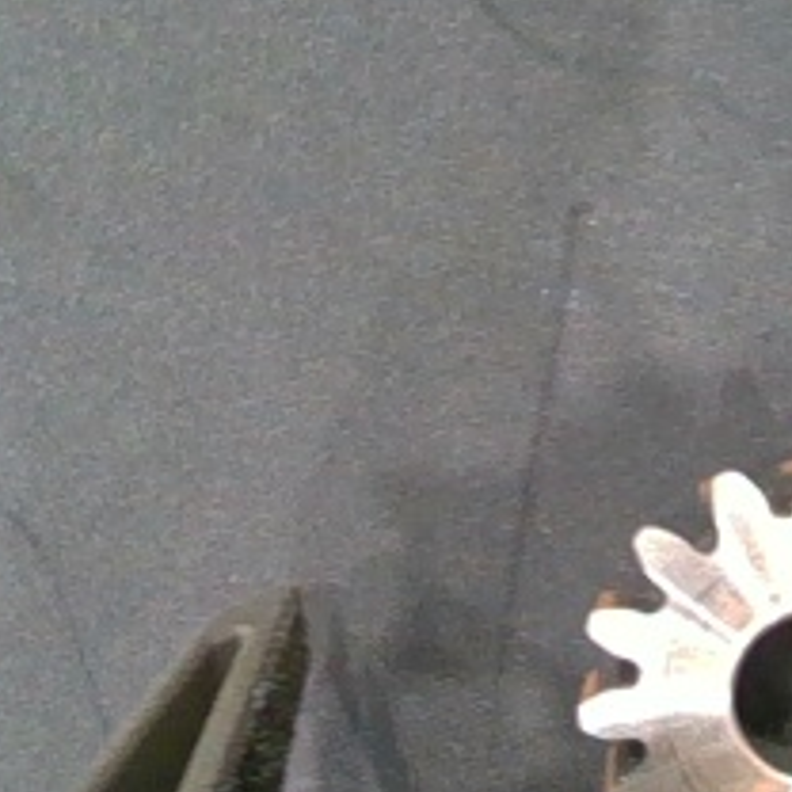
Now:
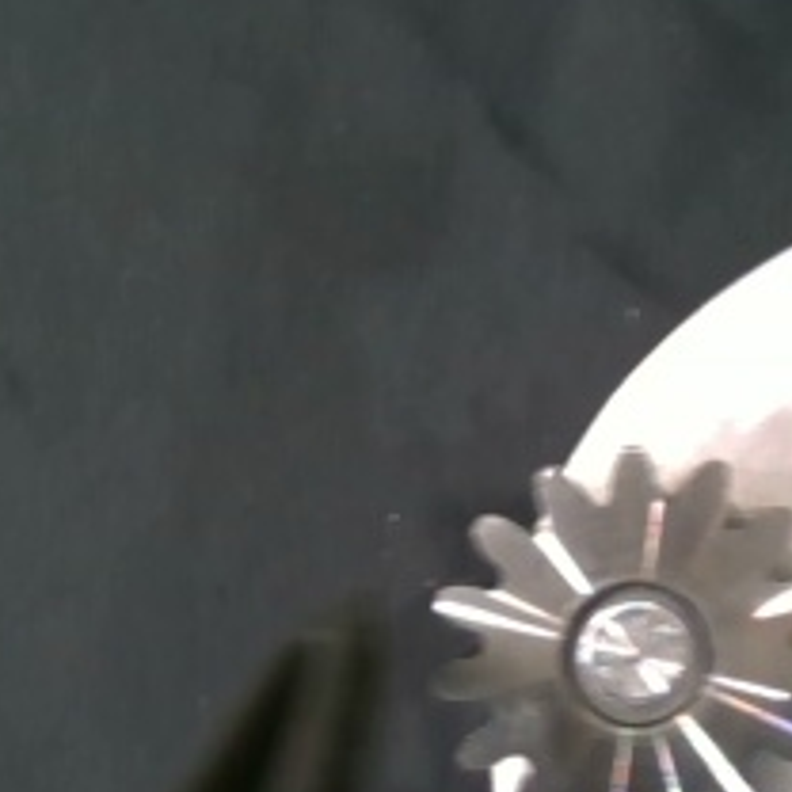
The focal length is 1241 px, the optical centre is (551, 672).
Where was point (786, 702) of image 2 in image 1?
moved
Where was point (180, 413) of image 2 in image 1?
out of view
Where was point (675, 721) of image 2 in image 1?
moved
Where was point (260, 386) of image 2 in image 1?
out of view
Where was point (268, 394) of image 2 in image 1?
out of view
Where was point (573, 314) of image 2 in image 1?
out of view
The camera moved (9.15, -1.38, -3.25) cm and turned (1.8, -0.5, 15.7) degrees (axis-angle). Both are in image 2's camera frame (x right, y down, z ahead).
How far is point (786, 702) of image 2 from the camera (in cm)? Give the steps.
Match in image 1: it moved, so can't triangulate
Estimated depth ≈ 13.4 cm
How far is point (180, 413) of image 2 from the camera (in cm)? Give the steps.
Match in image 1: out of view, so can't triangulate
Estimated depth ≈ 15.9 cm
